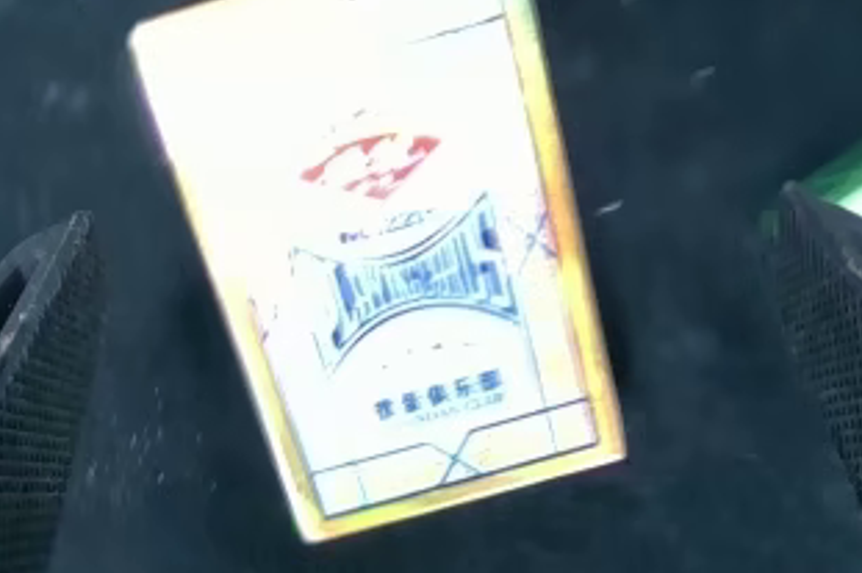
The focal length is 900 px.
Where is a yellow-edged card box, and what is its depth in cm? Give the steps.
Pixel: (381, 222)
Opposite edges: (214, 286), (569, 188)
Apparent span = √((569 − 214)² + (286 − 188)²) = 368 px
Physical span ≈ 6.2 cm
Depth = focal length × physical span / apparent span = 900 × 6.2 / 368 = 15.2 cm
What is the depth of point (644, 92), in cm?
16.1
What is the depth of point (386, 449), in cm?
16.0
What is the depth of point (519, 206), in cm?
14.9
